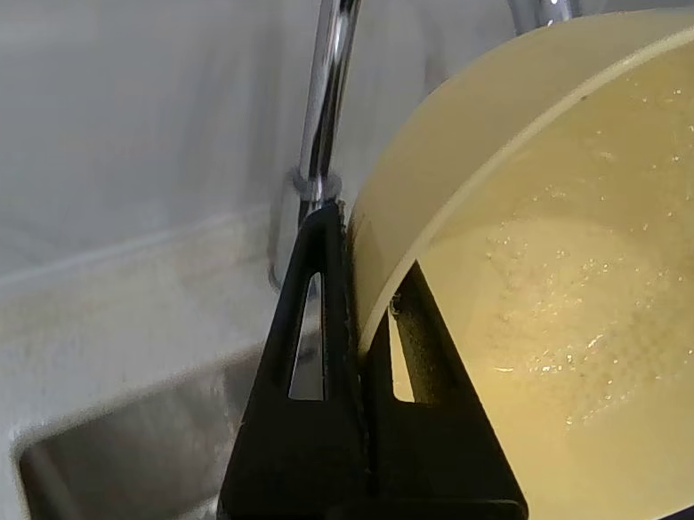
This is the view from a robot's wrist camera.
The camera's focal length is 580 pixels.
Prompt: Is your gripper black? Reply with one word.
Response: Yes

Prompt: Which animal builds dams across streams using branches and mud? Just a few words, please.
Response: The beaver

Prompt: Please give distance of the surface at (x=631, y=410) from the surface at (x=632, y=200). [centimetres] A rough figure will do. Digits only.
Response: 6

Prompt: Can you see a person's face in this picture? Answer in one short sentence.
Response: No, there is no face in view.

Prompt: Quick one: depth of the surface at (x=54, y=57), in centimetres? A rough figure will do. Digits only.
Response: 39

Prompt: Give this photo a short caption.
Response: Gripper holding a yellow bowl by a sink

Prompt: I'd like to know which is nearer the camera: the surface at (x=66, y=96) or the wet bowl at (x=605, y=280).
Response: wet bowl at (x=605, y=280)

